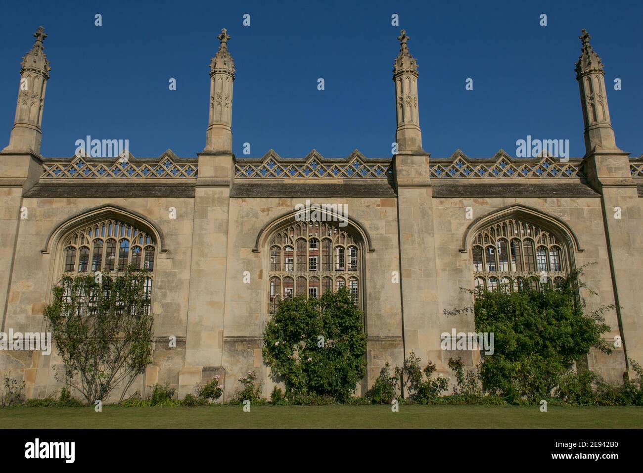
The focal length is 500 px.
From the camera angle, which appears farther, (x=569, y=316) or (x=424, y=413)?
(x=569, y=316)

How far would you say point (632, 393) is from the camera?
525 inches

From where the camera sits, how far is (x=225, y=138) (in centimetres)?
1591

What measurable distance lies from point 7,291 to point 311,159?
985 centimetres

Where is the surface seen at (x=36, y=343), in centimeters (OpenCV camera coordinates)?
(-805, 301, 1405)

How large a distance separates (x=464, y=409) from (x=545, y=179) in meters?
8.29

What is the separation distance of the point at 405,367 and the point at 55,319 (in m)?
9.98

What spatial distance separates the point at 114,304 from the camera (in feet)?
47.1

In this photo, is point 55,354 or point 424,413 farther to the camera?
point 55,354

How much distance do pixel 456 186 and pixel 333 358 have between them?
21.7 ft

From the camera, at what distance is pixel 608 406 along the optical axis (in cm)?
1285

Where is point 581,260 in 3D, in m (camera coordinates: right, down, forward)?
(7.83, 0.71, 14.97)

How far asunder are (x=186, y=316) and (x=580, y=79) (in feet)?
49.0

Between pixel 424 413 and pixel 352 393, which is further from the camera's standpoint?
pixel 352 393

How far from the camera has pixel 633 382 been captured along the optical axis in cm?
1357

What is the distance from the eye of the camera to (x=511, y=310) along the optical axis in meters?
14.3

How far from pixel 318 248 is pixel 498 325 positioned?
18.7 feet

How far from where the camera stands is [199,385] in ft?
44.3

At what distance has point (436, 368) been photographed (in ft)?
45.2

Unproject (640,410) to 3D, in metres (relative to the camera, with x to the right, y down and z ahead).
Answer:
(7.76, 4.23, 12.09)

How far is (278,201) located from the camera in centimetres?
1541
